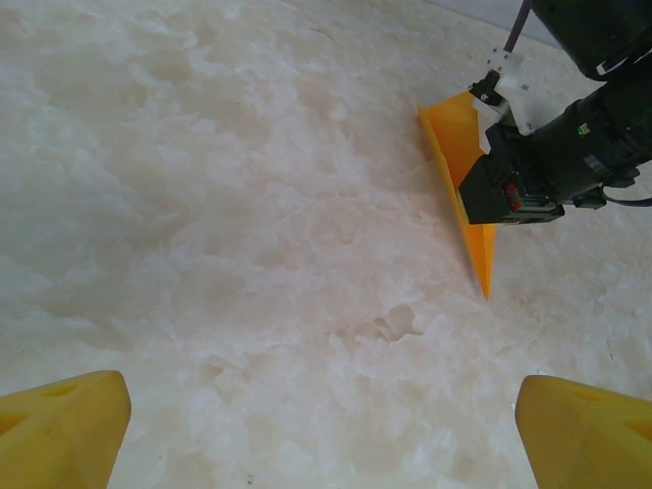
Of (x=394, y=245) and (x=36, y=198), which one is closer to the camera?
(x=36, y=198)

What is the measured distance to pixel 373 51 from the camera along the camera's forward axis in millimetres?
446

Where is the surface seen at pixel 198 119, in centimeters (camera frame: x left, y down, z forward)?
(9.6, -10.1, 31.5)

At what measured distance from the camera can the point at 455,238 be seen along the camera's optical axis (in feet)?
1.268

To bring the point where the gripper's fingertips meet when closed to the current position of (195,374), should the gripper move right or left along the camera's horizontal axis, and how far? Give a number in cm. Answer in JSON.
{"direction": "left", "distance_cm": 7.7}

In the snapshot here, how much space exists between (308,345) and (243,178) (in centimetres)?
13.6

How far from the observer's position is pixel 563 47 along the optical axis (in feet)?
0.801

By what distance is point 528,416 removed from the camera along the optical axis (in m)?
0.091

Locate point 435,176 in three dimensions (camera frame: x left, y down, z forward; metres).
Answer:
(-0.119, -0.073, 0.409)

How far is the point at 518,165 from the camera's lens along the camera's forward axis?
11.17 inches

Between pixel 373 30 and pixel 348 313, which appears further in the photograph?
pixel 373 30

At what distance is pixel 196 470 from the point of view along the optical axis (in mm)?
226

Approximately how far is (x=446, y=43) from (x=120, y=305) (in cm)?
50.2

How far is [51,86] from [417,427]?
0.356 metres

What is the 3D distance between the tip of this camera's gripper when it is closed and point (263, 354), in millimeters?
181

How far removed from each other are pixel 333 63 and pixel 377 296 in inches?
9.70

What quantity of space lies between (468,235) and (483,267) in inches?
1.26

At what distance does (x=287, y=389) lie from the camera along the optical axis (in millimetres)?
264

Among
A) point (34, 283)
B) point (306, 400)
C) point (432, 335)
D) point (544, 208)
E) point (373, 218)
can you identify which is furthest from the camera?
point (373, 218)

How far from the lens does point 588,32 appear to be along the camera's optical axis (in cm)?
22.9

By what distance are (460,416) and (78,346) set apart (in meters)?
0.273

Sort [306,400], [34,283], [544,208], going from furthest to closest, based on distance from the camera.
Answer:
[544,208]
[306,400]
[34,283]

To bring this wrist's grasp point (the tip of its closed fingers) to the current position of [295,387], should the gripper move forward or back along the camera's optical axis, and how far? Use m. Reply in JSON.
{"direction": "forward", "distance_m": 0.174}

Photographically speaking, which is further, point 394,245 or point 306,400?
point 394,245

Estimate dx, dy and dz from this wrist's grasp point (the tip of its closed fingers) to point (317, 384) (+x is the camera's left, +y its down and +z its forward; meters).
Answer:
(0.002, 0.059, 0.181)

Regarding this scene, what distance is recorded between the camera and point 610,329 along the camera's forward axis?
0.436 meters

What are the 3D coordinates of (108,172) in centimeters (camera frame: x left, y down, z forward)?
(14.3, -5.1, 26.9)
